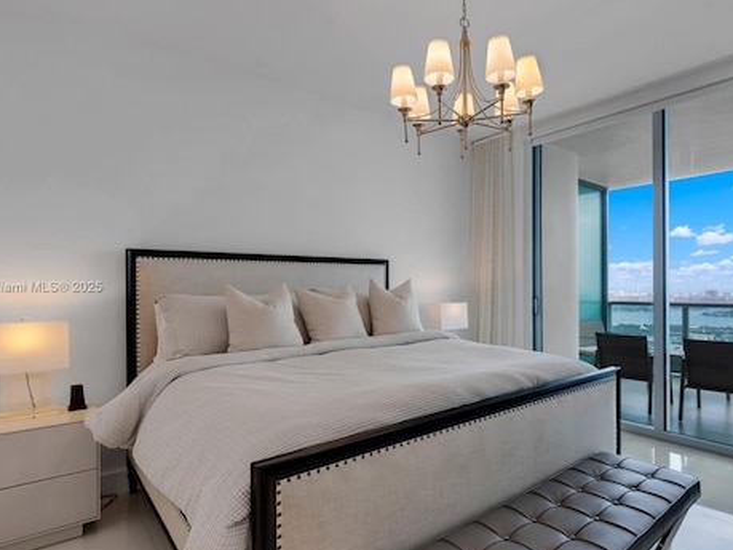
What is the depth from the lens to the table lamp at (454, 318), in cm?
422.3
